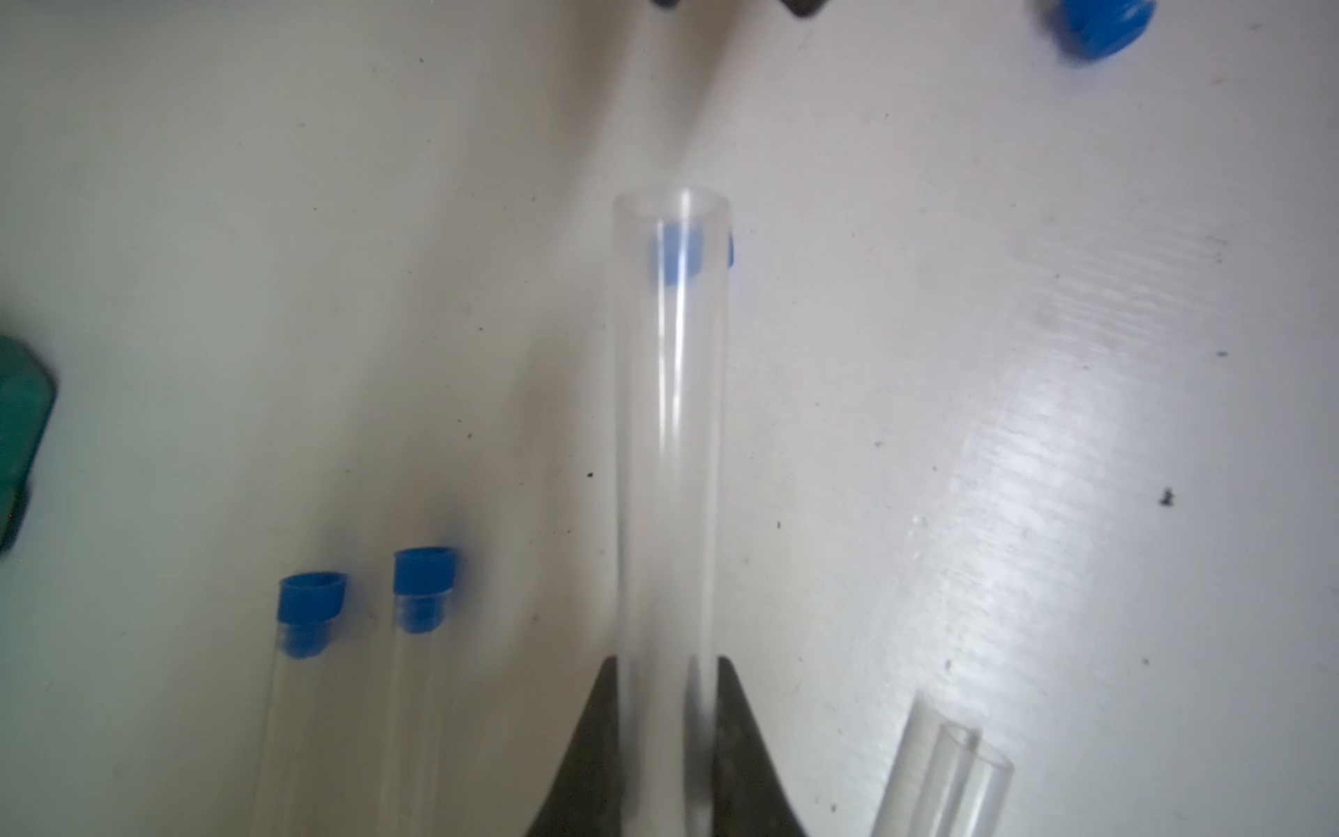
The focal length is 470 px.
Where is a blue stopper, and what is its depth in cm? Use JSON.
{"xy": [309, 591], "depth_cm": 13.7}
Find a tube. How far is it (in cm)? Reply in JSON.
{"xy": [425, 568], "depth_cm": 13.0}
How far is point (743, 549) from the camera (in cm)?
12.5
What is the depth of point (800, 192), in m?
0.13
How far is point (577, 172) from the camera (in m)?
0.14
